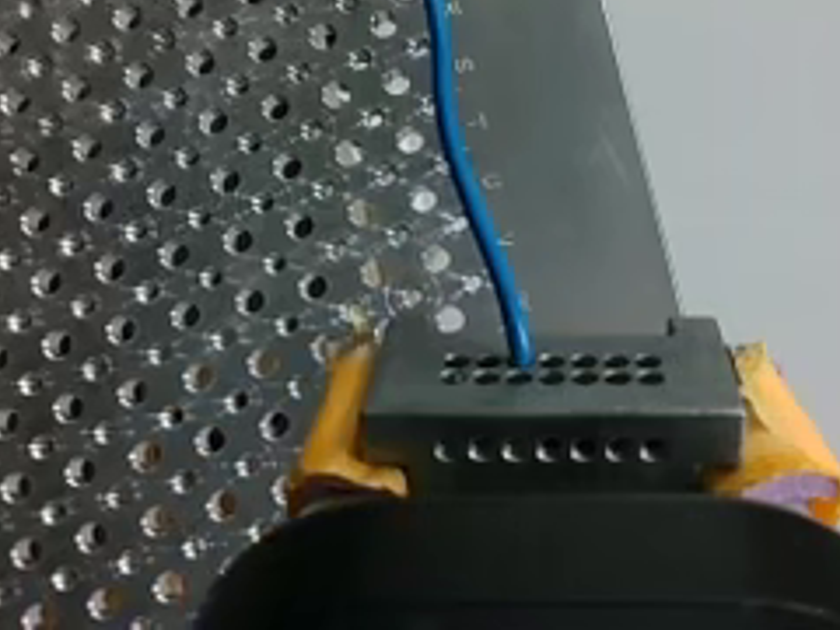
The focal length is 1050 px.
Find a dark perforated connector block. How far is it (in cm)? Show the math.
Position in the image: (617, 418)
Edge pixels: (365, 406), (740, 406)
Size in pixels = 740 - 365 = 375 px
Physical size ~ 3.9 cm
Distance from the camera = focal length * physical size / size in pixels = 1050 * 3.9 / 375 = 10.9 cm
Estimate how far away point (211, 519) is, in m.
0.322
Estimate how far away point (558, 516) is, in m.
0.083
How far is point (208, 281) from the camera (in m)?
0.336
